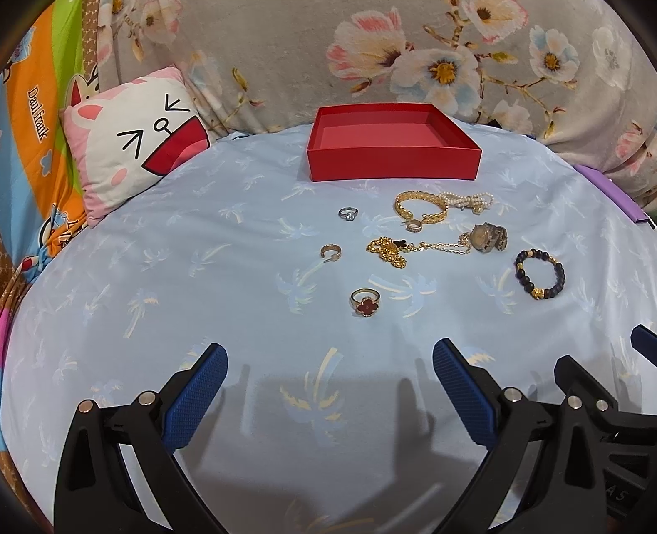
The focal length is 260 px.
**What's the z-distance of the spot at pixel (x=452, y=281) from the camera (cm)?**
18.3 cm

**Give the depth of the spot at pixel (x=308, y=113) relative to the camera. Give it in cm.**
55.1 cm

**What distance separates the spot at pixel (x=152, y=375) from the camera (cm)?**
13.8 cm

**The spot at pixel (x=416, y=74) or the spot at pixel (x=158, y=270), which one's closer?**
the spot at pixel (x=158, y=270)

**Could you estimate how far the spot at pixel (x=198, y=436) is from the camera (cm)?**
11.0 cm

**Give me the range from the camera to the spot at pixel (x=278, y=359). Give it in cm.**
14.8 cm

